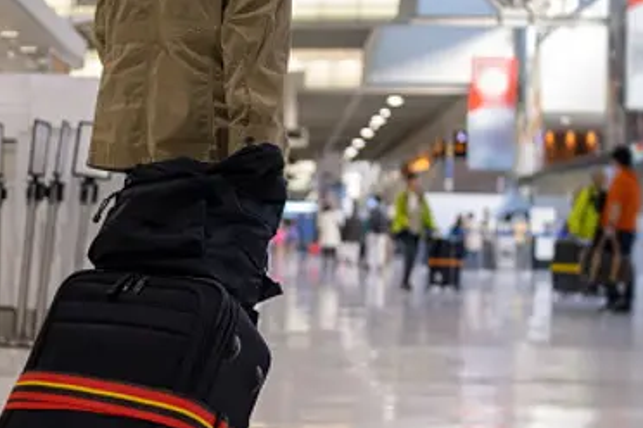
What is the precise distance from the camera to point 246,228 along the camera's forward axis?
7.17 feet

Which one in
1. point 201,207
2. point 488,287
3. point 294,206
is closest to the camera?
point 201,207

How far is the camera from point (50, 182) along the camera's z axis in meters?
6.41

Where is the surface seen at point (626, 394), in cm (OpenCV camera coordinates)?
(141, 83, 498)

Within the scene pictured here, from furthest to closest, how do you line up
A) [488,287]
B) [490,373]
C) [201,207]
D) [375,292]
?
[488,287] > [375,292] > [490,373] > [201,207]

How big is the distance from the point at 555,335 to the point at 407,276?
639 centimetres

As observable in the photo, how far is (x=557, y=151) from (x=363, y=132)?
14.7 meters

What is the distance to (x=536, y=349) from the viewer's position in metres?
7.02

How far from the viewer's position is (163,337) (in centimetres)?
191

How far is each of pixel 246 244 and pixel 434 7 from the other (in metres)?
21.0

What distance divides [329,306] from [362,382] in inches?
235

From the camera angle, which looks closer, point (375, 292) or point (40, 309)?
point (40, 309)

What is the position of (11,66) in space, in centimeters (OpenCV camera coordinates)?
(-297, -142, 1030)

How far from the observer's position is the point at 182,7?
2319 mm

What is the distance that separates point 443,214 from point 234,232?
27205mm

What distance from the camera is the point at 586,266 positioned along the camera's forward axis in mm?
11376

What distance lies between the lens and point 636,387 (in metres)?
5.24

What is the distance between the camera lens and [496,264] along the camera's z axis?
28085 millimetres

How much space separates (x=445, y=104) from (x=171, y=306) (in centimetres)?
2750

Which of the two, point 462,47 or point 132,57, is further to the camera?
point 462,47

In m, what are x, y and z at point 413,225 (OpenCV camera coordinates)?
(1.27, 0.16, 14.83)

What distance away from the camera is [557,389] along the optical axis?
509 centimetres

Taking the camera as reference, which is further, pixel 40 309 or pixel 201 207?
pixel 40 309
